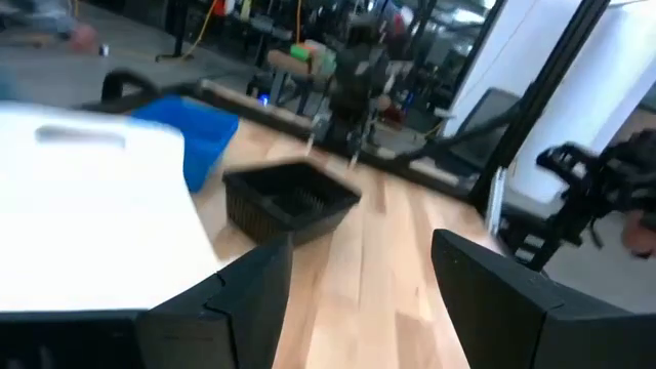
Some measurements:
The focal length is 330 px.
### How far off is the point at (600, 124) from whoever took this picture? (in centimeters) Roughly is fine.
Around 358 cm.

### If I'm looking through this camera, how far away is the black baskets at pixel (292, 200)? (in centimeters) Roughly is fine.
Maybe 49 cm.

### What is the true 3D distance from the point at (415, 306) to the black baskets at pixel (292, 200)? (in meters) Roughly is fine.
I'd say 0.22 m.

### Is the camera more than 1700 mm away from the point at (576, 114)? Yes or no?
yes

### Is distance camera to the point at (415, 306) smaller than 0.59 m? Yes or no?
yes

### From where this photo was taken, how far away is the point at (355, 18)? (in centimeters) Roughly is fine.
Somewhere near 57 cm.

